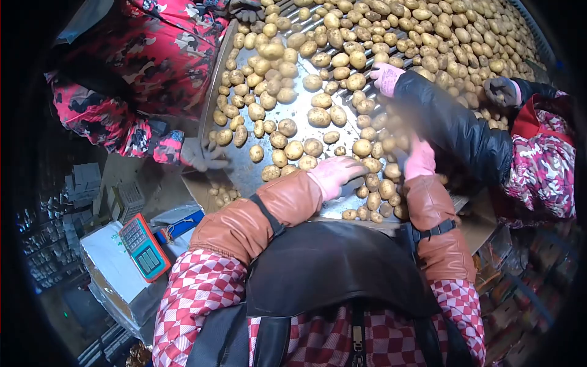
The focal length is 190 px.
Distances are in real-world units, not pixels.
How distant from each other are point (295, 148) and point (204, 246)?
35.3cm

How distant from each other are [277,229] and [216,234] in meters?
0.135

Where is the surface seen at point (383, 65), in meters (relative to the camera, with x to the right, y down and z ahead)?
(0.195, -0.298, 0.377)

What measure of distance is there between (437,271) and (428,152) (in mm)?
274

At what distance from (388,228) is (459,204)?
254 mm

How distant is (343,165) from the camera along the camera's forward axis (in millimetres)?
399

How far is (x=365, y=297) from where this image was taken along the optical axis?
159mm

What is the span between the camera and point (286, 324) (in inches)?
5.53

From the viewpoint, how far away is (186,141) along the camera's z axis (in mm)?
473

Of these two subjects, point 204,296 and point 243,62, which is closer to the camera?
point 204,296

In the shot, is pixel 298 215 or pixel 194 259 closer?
pixel 194 259

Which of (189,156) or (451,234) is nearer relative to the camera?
(451,234)

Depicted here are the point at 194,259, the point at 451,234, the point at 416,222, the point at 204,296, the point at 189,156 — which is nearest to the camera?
the point at 204,296

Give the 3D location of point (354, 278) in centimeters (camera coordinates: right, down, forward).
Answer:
(5.6, 10.9, 19.3)

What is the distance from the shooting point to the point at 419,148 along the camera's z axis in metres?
0.384

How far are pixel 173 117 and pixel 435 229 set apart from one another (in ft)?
2.692

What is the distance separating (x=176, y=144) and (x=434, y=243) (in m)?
0.662

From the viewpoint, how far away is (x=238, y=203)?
33.8cm

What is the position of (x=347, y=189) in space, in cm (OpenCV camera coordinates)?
(9.3, 1.2, 41.5)

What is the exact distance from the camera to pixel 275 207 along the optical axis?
350mm

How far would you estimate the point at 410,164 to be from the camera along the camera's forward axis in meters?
0.385

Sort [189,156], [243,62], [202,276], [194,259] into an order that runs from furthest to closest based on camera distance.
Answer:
[243,62], [189,156], [194,259], [202,276]

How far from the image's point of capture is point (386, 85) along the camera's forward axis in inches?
15.11
